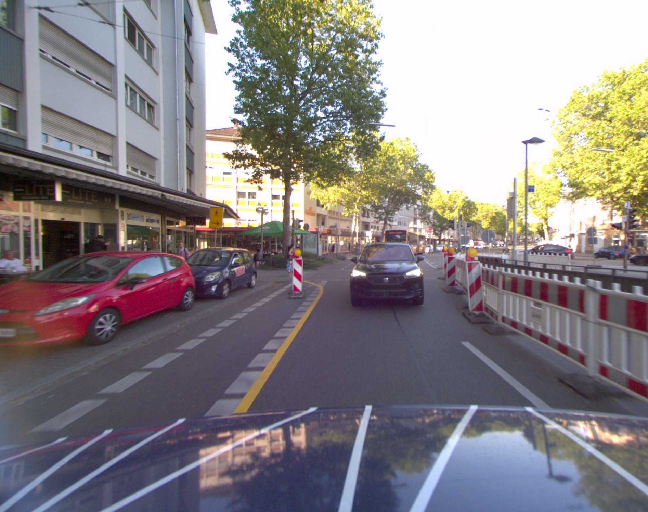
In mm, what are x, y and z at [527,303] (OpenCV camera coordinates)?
(2880, 674, 4019)

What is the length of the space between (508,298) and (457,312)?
8.44 ft

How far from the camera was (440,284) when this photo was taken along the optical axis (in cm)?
1213

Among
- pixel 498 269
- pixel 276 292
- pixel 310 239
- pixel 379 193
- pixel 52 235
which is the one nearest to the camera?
pixel 498 269

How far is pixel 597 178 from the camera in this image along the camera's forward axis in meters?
27.8

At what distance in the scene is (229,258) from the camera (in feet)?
34.3

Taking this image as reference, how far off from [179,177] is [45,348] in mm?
14705

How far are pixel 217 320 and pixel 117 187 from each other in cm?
626

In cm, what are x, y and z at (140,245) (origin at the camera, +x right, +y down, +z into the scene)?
(-915, -58, 1762)

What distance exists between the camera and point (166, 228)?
1856 cm

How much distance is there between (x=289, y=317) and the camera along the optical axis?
7.68 meters

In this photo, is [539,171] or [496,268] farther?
[539,171]

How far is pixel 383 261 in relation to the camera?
26.7ft

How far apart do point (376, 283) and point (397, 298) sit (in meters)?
0.80

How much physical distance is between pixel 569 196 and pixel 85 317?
138 feet

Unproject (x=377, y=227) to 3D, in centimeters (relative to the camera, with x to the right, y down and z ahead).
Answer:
(1269, -648, 6895)

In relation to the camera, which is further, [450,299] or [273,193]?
[273,193]

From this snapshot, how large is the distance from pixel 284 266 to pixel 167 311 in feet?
39.9

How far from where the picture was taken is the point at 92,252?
1297 cm

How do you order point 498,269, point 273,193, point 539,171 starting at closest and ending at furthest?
point 498,269 → point 273,193 → point 539,171

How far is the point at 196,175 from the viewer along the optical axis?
22615 mm

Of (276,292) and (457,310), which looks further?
(276,292)

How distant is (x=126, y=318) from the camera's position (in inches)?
241
